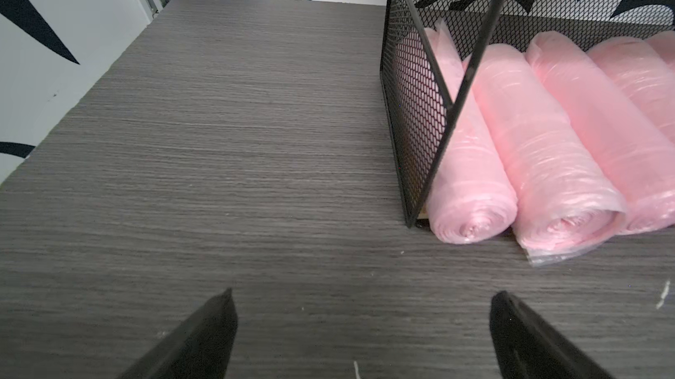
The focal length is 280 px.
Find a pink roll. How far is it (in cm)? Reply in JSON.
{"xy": [645, 166], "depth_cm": 14.8}
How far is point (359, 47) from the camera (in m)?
0.32
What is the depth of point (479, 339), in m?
0.14
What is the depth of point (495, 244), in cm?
17.7
